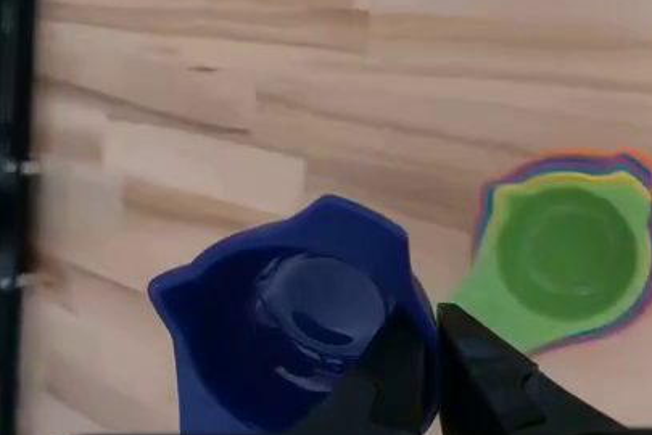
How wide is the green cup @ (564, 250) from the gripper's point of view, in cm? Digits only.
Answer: 6.8
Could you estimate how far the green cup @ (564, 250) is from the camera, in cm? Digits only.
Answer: 21.8
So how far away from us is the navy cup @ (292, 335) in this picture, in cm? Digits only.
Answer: 12.0
